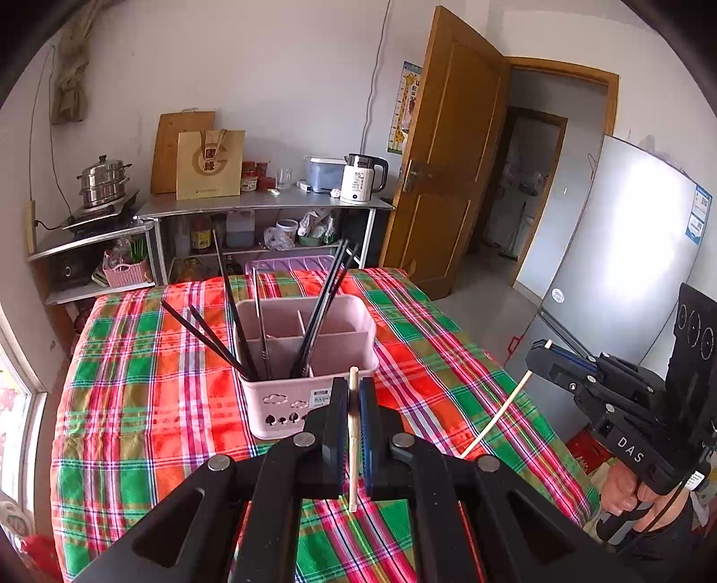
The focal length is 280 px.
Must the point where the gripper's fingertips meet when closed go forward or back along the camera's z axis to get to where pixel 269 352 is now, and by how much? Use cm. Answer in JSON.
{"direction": "forward", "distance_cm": 15.1}

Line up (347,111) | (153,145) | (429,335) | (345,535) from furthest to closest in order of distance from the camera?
(347,111)
(153,145)
(429,335)
(345,535)

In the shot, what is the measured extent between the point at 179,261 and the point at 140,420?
50.00 inches

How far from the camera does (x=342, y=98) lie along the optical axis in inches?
48.51

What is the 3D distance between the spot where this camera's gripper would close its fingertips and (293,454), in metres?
0.06

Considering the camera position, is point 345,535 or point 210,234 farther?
point 210,234

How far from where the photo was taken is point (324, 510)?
0.24 meters

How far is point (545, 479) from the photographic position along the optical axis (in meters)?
0.28

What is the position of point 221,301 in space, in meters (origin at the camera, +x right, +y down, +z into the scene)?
(-0.261, -0.024, 0.493)

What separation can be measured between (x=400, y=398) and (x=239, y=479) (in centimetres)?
34.7

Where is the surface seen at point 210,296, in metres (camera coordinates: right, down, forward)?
(-0.288, -0.035, 0.497)

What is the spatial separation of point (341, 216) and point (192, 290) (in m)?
1.26

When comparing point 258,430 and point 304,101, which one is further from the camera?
point 304,101

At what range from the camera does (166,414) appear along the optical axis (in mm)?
283

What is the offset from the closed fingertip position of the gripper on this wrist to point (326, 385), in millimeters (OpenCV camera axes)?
(-29, 37, 144)

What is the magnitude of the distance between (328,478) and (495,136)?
80.68 inches

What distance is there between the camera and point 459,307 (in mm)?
2099

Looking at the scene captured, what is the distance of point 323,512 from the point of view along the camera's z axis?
241mm

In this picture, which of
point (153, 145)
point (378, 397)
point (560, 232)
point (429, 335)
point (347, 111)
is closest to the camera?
point (378, 397)

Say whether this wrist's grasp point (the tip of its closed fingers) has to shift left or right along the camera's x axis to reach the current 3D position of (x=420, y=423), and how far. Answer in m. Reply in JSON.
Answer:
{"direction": "right", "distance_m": 0.091}

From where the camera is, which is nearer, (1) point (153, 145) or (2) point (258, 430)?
(2) point (258, 430)

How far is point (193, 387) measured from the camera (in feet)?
1.08

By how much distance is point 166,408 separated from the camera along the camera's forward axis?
0.957 feet

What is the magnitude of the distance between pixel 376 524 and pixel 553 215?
2.94 metres

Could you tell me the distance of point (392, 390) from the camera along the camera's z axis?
0.40 meters

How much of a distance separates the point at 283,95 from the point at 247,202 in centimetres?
70.3

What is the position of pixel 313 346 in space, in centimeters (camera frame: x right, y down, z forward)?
(-4.3, 3.4, 28.5)
